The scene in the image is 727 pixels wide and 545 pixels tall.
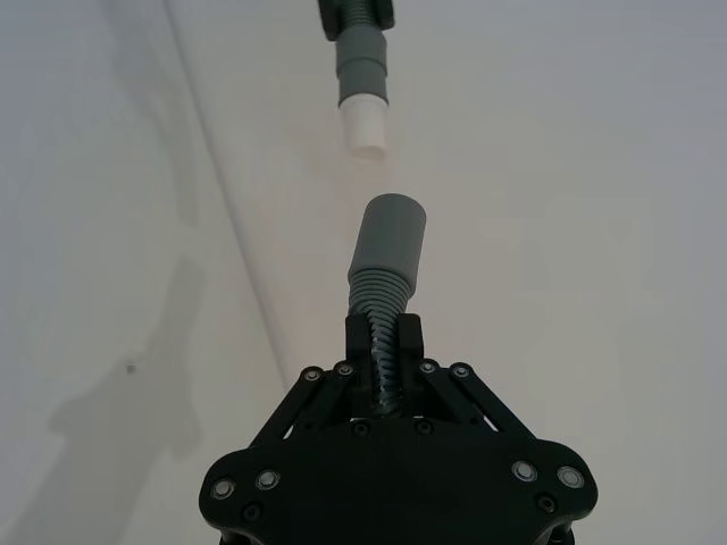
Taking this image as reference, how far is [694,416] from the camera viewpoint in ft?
1.20

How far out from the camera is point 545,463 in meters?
0.10

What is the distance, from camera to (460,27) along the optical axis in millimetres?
407

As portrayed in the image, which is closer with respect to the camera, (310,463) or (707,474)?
(310,463)

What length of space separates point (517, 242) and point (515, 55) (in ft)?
0.57

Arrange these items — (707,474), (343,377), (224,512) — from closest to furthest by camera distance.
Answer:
1. (224,512)
2. (343,377)
3. (707,474)

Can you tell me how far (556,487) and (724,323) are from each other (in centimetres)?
37.6

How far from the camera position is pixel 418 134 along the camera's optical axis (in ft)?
1.33

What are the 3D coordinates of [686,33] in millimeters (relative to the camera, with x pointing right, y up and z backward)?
(292, 214, -397)

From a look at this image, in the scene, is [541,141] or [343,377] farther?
[541,141]

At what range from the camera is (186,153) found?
14.56 inches

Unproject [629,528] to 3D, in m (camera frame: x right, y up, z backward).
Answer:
(0.219, -0.208, -0.360)

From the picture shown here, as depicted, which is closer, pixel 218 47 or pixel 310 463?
pixel 310 463

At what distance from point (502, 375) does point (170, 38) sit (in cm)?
40.5

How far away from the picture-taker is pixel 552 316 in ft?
1.30

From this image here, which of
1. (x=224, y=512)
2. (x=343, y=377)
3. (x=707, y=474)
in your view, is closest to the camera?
(x=224, y=512)

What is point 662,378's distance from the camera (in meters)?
0.37

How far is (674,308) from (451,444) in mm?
359

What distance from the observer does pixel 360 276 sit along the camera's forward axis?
177mm

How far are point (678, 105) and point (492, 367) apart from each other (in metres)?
0.29

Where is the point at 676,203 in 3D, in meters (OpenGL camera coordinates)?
(0.273, 0.060, -0.383)

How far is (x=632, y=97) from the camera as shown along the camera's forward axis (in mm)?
403

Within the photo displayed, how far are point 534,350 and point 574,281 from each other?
70 millimetres
